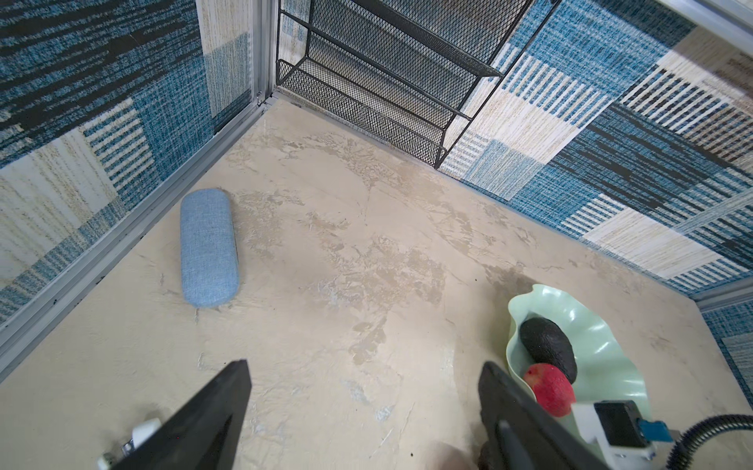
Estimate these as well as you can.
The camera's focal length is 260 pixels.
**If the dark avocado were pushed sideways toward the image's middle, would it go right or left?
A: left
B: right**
A: left

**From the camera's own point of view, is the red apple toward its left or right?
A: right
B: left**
A: right

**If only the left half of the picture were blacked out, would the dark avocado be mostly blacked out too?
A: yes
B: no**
B: no

